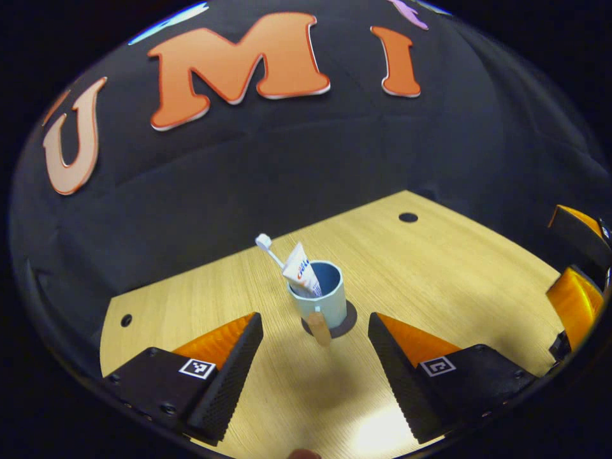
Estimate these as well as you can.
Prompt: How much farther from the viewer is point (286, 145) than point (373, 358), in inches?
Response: About 6.2 inches.

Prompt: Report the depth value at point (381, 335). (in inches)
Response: About 4.1 inches.

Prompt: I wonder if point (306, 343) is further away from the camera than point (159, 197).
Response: No.

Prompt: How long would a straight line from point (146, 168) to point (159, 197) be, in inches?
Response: About 3.1 inches.

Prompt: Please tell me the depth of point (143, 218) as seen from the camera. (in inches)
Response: About 13.9 inches.

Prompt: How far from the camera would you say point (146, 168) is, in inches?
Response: About 11.9 inches.

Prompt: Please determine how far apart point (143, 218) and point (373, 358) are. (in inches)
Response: About 21.6 inches.

